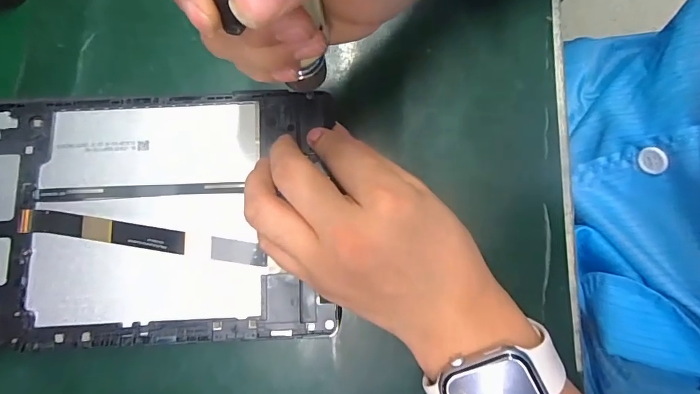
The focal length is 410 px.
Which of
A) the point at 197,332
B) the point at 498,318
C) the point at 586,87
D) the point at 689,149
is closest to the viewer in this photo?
the point at 498,318

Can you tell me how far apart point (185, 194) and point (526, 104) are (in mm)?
237

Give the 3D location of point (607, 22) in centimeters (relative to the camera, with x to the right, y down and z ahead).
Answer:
(71.4, -48.4, 111.4)

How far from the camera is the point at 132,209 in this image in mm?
248

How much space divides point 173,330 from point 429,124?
21.2cm

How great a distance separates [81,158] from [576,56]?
17.58 inches

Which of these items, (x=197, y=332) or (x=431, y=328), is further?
(x=197, y=332)

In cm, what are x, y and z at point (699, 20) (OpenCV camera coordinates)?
(25.7, -13.1, 29.7)

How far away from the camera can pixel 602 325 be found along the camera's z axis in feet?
0.968

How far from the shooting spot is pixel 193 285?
241 millimetres

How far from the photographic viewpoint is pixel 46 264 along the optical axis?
0.790ft

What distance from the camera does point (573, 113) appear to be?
1.285ft

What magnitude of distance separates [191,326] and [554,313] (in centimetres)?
22.3

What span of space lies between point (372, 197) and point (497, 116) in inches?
5.70

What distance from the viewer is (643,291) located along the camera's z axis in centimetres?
28.3

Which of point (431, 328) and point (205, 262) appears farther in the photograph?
point (205, 262)

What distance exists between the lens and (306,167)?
0.665 feet

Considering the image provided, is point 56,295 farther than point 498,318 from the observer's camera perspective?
Yes

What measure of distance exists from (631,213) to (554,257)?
9.2cm

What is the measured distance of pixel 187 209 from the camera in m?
0.250

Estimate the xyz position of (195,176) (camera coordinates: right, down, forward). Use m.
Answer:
(-0.096, -0.013, 0.252)

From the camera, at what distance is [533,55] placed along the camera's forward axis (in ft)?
0.957

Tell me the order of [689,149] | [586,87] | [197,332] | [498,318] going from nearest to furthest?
[498,318] → [197,332] → [689,149] → [586,87]
